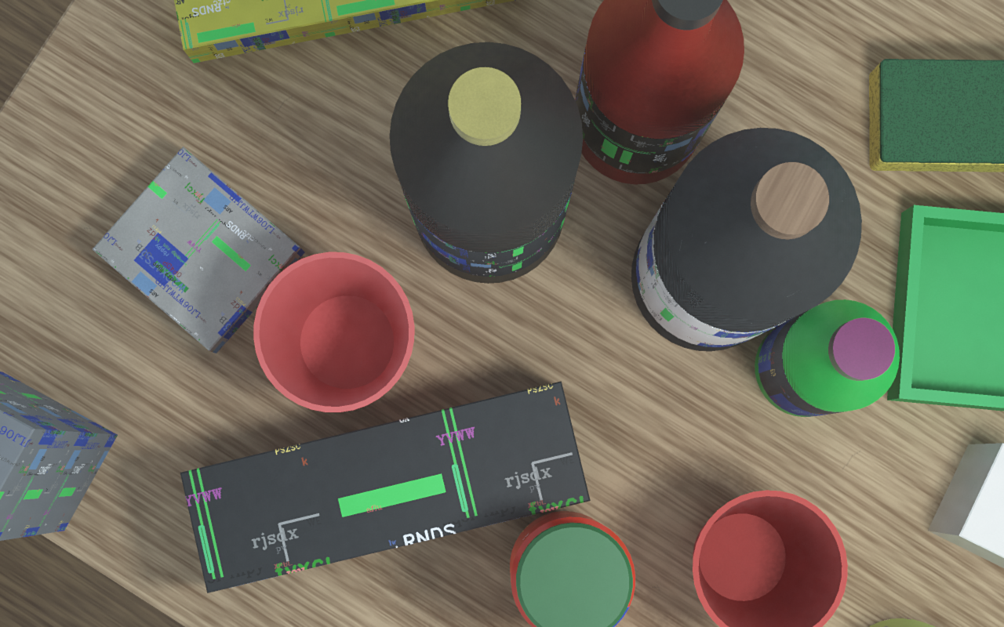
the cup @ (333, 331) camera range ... 104.8 centimetres
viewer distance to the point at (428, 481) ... 97.7 centimetres
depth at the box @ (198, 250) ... 102.8 centimetres
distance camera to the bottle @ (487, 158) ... 77.6 centimetres
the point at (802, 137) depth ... 82.3 centimetres
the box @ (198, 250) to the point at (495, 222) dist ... 27.1 centimetres
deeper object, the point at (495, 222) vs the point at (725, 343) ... The point at (725, 343)
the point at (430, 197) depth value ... 81.3 centimetres
